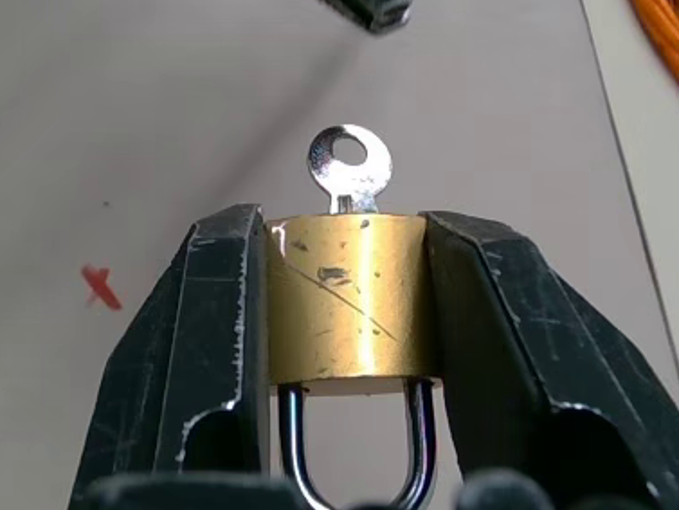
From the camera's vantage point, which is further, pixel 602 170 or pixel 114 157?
pixel 602 170

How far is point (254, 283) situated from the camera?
8.5cm

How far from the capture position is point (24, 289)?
0.629 ft

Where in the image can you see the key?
[350, 166]

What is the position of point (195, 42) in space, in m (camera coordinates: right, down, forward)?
(-0.052, -0.077, 0.249)

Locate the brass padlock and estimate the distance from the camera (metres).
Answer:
[350, 298], 0.092 metres

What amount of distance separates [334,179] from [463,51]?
0.215 meters

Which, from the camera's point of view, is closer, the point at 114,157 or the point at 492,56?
the point at 114,157

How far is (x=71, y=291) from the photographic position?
0.197 m

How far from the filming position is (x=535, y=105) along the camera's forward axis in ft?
1.025

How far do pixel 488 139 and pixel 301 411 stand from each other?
0.216 meters

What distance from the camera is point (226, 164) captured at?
0.771ft

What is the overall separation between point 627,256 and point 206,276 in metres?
0.252

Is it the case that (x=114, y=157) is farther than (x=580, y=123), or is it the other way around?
(x=580, y=123)

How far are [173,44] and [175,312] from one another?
19.1 centimetres

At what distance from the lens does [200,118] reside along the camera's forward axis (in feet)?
0.780

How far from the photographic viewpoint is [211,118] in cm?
24.0

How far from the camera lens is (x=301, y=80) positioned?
26.3 cm

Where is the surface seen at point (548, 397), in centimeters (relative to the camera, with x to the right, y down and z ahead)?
(1.9, 1.3, 6.7)
